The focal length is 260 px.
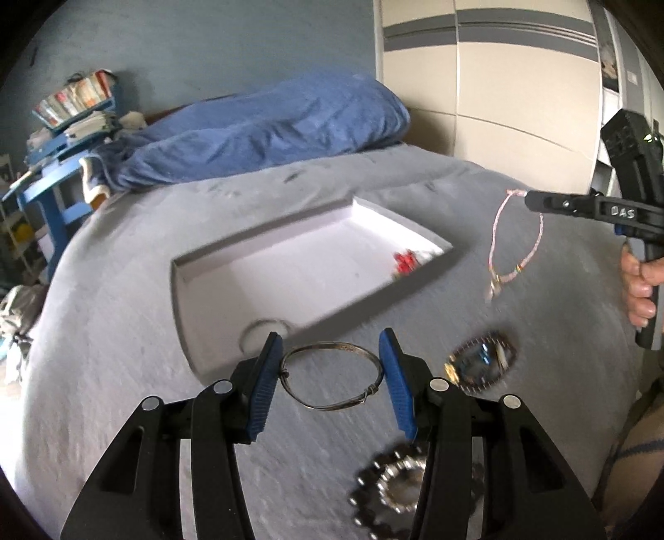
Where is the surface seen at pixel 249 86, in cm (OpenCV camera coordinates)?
(-55.3, -125.3, 129.8)

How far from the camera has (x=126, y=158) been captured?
67.5cm

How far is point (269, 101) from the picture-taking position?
931 millimetres

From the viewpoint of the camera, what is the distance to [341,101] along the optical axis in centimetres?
89.9

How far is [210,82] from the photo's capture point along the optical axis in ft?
3.811

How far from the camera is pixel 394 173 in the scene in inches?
26.03

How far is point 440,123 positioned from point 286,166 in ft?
3.981

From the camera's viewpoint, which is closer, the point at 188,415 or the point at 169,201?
the point at 188,415

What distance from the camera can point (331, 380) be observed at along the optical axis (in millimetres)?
190

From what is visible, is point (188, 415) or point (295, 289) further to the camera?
point (295, 289)

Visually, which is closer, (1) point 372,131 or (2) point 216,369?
(2) point 216,369

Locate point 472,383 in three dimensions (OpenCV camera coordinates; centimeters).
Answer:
(11.4, 8.8, 17.1)

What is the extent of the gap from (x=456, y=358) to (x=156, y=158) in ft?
3.431

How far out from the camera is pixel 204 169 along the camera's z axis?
0.792m

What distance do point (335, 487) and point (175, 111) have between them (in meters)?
1.842

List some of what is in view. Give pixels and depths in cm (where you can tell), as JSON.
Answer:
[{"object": "wire bangle", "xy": [330, 379]}, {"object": "bed", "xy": [124, 373], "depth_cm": 18.1}, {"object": "ring", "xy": [265, 332]}, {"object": "white tray", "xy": [265, 270], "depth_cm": 31.1}, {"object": "pink bracelet", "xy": [517, 245]}]

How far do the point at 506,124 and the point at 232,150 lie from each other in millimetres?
1339

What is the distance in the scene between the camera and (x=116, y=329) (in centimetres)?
22.6
